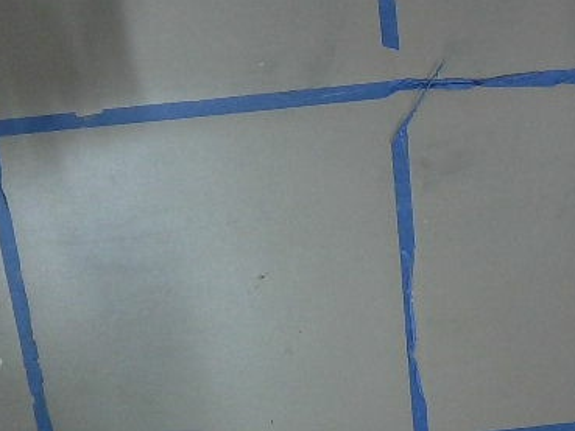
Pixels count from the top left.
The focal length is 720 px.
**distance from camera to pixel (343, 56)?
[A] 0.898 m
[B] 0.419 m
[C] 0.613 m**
[B]

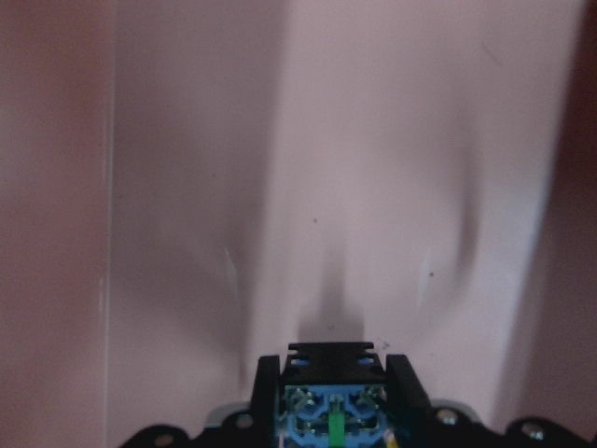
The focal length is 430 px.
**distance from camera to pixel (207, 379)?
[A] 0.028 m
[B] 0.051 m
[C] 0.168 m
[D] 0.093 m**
[C]

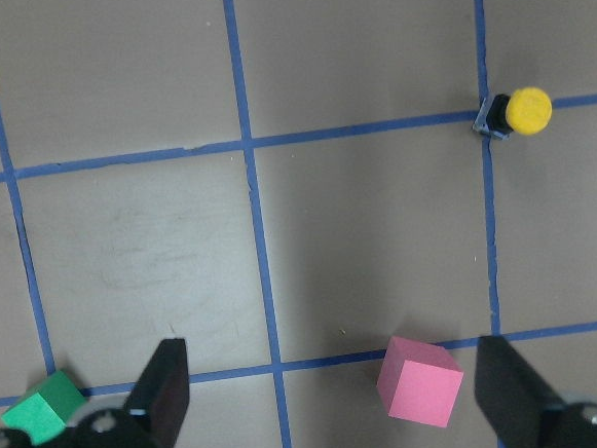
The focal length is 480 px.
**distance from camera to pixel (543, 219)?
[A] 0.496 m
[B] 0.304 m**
[A]

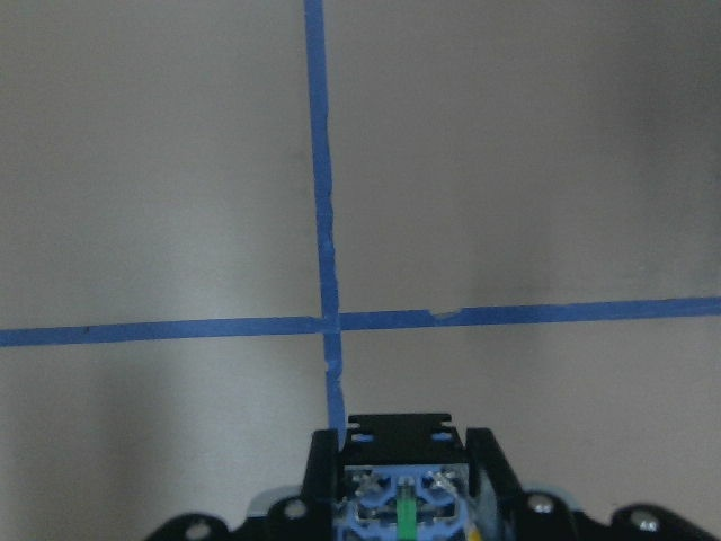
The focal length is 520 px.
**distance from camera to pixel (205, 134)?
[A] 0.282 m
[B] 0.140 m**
[A]

